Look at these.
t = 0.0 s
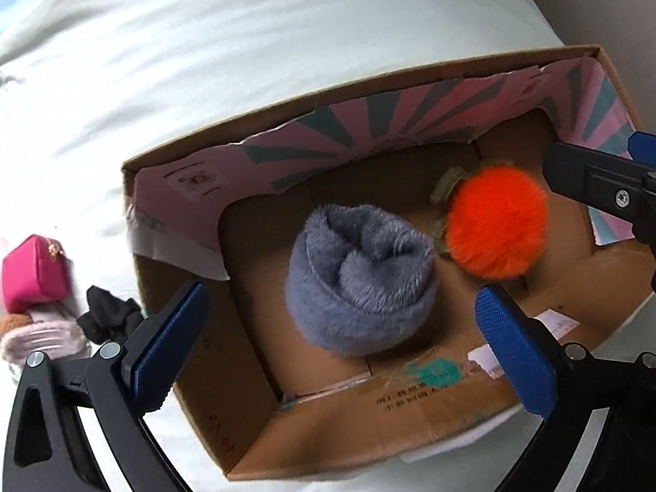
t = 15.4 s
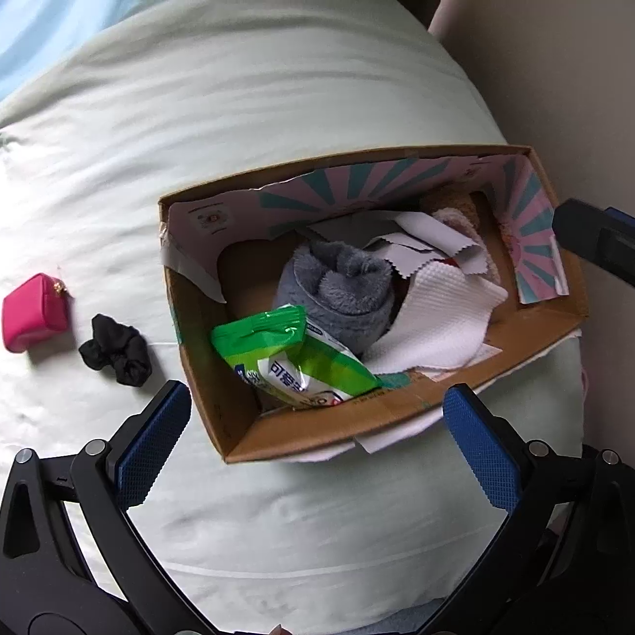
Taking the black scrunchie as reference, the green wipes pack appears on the right side in the photo.
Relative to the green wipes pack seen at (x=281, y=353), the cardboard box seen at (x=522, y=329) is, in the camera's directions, 19.5cm to the right, 0.6cm up and 5.1cm forward.
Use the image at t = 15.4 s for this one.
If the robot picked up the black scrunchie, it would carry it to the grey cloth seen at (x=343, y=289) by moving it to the right in the frame.
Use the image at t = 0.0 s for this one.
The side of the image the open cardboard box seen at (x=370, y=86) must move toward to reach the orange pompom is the right.
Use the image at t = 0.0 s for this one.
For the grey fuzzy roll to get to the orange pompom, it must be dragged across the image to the right.
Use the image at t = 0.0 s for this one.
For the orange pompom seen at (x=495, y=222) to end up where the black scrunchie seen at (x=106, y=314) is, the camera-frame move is 25.9cm to the left, 7.2cm down and 1.5cm forward.
